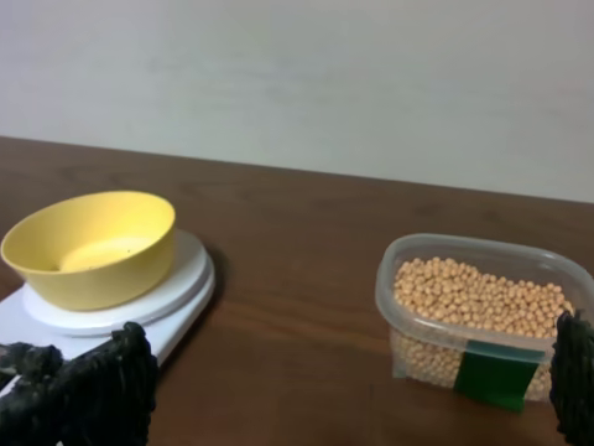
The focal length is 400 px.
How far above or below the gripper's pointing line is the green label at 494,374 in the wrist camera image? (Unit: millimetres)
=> 128 down
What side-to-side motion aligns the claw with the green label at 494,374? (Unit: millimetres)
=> 96 right
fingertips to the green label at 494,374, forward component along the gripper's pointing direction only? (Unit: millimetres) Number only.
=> 124
